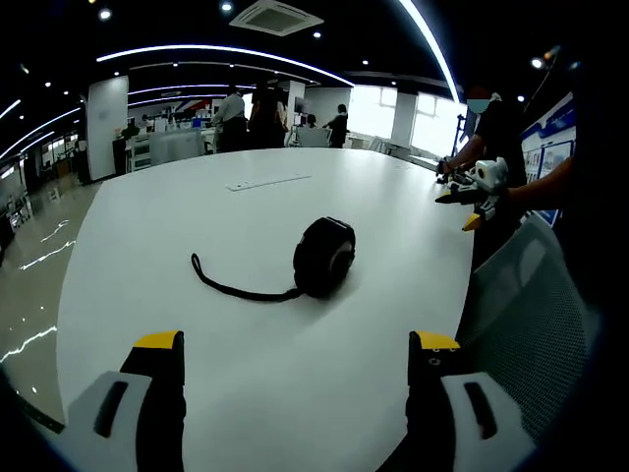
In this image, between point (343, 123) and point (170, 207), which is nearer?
point (170, 207)

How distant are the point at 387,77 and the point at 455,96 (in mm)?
2010

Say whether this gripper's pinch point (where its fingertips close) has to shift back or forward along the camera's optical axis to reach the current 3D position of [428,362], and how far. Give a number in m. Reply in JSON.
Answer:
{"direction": "back", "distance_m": 0.045}

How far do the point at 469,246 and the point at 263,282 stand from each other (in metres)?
0.52

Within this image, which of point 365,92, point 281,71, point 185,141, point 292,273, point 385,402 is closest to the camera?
point 385,402

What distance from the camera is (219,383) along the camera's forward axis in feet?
0.46

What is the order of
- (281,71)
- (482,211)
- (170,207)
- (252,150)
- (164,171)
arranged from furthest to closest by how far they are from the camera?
1. (281,71)
2. (252,150)
3. (164,171)
4. (170,207)
5. (482,211)

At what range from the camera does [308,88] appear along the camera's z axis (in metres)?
6.15

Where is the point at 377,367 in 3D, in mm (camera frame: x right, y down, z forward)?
(73, 130, 173)

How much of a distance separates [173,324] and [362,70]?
667.2 cm

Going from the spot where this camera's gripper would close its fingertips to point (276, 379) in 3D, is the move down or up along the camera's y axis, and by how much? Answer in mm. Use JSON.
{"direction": "down", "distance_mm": 68}

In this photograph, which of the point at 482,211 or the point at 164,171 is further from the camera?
the point at 164,171

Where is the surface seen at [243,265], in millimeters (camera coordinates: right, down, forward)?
(-90, 36, 285)

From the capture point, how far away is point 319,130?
1.76 metres

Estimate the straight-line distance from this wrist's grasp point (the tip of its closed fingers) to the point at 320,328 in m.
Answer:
0.10

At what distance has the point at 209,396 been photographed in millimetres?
128

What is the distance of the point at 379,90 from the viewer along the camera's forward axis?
15.724ft

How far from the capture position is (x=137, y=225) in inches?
13.02

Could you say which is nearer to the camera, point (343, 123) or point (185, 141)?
point (185, 141)

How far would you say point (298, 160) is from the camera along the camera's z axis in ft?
3.12

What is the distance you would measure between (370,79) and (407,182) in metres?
6.15

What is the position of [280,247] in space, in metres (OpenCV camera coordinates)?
(-0.042, 0.012, 0.333)

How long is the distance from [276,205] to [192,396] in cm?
41.4

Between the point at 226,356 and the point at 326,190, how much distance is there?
53.4cm

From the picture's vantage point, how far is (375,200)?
59.7 centimetres

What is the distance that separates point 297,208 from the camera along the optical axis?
18.30 inches

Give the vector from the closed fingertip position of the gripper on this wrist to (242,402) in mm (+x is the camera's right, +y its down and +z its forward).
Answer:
(-58, 81, 15)
